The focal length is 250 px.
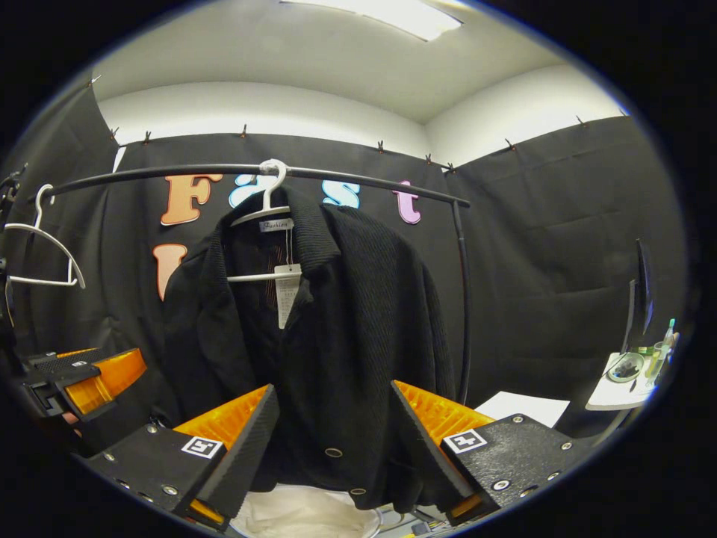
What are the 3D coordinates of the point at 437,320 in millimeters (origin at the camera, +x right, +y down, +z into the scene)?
(84, 61, 236)

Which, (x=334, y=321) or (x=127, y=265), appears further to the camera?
(x=127, y=265)

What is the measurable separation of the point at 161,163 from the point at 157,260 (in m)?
0.57

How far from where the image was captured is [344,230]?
253 mm

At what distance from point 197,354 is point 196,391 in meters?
0.07

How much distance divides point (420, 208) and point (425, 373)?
129.1cm

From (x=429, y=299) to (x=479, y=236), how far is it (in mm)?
1356

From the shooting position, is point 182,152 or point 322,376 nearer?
point 322,376

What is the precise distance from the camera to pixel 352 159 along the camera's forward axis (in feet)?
4.07

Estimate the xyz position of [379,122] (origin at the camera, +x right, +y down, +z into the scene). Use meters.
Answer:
(0.309, -1.926, 2.280)

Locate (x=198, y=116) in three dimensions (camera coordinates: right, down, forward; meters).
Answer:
(-1.197, -1.406, 1.181)

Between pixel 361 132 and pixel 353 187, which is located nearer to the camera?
pixel 353 187

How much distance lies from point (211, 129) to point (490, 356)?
2626mm

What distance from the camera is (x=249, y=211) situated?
30.3cm

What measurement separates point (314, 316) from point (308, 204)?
14.0cm

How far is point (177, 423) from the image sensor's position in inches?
25.51

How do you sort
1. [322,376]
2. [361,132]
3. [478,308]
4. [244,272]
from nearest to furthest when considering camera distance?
1. [322,376]
2. [244,272]
3. [478,308]
4. [361,132]

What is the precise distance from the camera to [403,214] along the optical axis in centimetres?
127.5

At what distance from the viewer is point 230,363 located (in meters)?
0.25

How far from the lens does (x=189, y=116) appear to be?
1.12 metres

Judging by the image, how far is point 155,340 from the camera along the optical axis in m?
0.69

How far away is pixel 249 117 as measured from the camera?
1.53 m

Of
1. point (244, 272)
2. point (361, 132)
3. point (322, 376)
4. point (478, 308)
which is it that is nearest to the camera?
point (322, 376)
